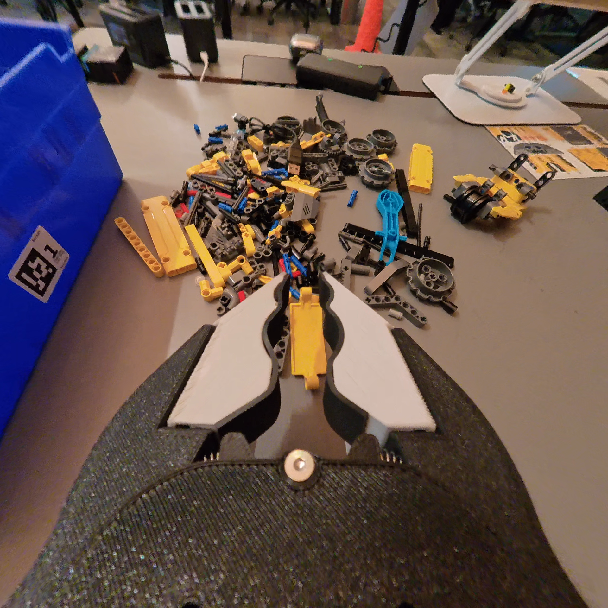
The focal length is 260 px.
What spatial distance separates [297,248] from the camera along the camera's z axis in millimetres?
227

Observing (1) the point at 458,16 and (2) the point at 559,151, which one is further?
(1) the point at 458,16

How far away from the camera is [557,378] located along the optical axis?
0.608 ft

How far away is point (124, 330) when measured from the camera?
177 mm

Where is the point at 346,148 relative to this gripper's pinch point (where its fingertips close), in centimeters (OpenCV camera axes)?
(5.0, -16.7, 14.5)

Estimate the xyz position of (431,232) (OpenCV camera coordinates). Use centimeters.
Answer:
(12.7, -7.1, 25.4)

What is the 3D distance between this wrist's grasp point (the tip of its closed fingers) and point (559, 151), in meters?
0.46

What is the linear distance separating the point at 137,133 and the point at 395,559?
406 mm

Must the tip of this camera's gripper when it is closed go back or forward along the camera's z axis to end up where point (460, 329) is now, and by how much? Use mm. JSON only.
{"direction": "forward", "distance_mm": 47}

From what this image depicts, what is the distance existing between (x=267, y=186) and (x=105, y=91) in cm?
29.1

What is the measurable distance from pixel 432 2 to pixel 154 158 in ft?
7.08

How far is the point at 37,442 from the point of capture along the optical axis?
0.463 ft

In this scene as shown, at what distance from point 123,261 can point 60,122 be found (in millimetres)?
95

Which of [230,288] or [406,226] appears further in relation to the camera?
[406,226]

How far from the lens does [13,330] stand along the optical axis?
5.65 inches

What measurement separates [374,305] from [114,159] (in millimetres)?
267

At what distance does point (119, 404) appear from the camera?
154 mm

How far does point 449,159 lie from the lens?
32.5 cm

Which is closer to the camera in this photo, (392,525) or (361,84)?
(392,525)

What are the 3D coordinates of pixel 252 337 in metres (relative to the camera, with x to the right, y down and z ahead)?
(-0.018, 0.012, 0.090)

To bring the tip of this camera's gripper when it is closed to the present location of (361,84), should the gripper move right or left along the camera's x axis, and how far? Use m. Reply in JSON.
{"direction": "right", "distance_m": 0.084}

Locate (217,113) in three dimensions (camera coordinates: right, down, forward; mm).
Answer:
(-113, -248, 333)

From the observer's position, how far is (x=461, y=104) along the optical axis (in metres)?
0.40

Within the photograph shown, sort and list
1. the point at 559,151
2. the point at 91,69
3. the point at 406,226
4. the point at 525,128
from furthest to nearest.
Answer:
the point at 525,128
the point at 559,151
the point at 91,69
the point at 406,226

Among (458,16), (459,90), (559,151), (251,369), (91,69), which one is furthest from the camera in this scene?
(458,16)

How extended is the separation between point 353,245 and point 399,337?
0.519 feet

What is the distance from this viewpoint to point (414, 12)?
142.5 centimetres
